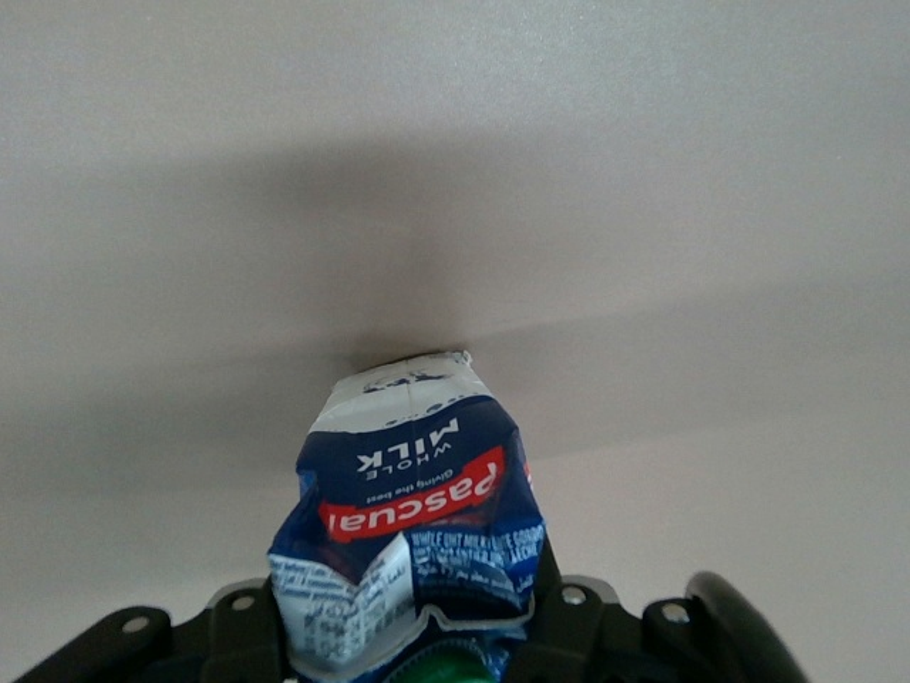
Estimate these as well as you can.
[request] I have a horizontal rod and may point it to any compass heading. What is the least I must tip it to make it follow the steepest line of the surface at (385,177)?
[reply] around 0 degrees
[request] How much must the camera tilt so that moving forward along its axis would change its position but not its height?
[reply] around 68 degrees
